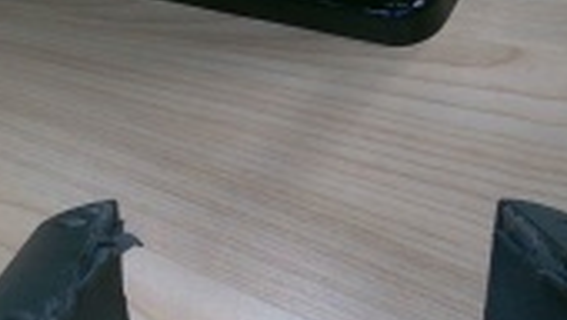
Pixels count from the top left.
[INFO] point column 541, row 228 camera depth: 9.0 centimetres
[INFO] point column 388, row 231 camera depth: 18.7 centimetres
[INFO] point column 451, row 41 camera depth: 21.8 centimetres
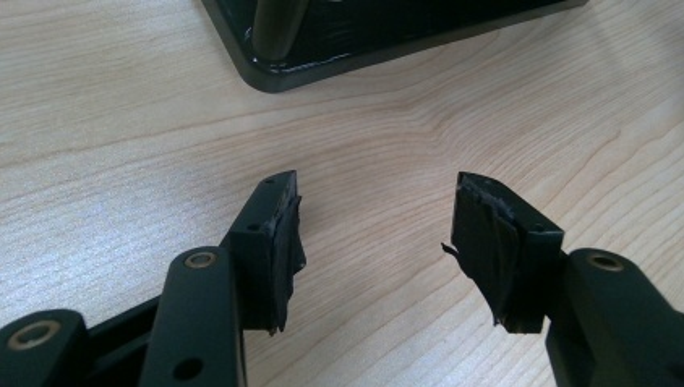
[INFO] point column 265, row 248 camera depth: 7.2 centimetres
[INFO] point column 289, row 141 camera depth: 13.9 centimetres
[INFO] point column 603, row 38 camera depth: 25.0 centimetres
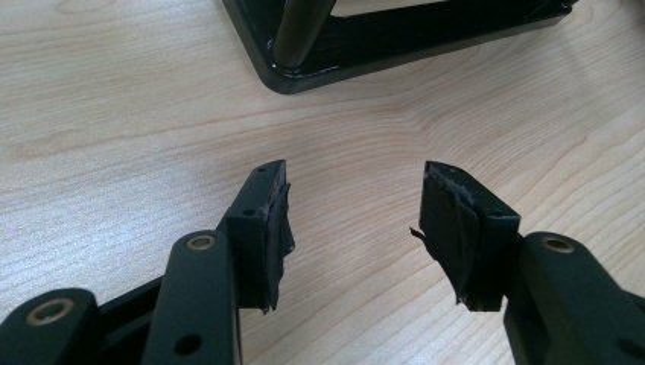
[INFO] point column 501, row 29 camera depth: 22.1 centimetres
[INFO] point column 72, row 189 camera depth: 11.5 centimetres
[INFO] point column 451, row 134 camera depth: 18.8 centimetres
